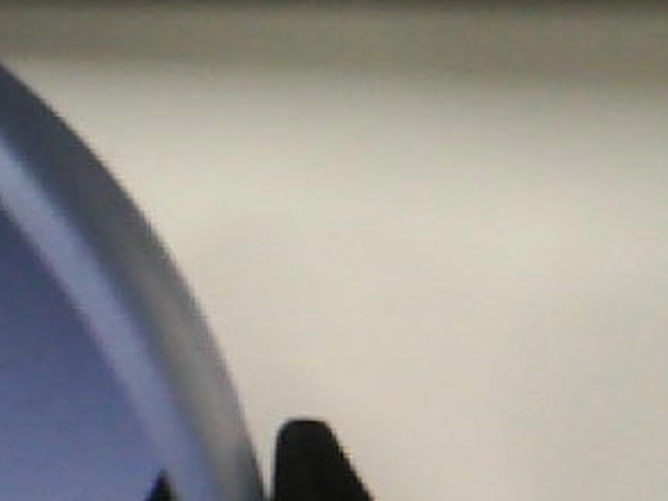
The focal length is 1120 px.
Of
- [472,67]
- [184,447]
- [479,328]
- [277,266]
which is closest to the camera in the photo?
[184,447]

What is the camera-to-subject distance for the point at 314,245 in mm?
357

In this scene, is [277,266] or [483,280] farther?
[277,266]

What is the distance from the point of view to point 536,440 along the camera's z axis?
1.121ft

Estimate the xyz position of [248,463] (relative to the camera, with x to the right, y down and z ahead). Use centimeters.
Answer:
(-0.8, 2.0, 10.4)

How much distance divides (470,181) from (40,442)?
0.680ft

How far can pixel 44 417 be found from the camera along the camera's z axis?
136mm

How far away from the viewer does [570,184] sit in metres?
0.31

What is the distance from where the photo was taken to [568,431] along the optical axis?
0.34 meters

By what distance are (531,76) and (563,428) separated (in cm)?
10.4

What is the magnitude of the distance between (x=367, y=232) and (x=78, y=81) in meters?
0.12

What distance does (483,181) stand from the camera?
1.061ft

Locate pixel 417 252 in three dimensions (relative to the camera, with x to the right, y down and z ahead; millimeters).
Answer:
(25, 1, 340)

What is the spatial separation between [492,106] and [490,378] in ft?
0.27

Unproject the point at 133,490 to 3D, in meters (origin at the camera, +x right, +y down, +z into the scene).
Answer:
(-0.024, 0.029, 0.134)

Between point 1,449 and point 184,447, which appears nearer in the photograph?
point 184,447

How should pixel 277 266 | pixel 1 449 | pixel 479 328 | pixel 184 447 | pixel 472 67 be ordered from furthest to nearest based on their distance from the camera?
pixel 277 266, pixel 479 328, pixel 472 67, pixel 1 449, pixel 184 447

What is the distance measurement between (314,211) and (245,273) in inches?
1.44

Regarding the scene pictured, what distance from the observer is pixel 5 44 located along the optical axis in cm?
39.0

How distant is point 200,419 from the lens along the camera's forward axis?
9.5 cm

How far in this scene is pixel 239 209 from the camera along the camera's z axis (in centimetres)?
36.6

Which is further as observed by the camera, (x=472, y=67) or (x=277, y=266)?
(x=277, y=266)

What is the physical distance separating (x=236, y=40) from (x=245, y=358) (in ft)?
0.36
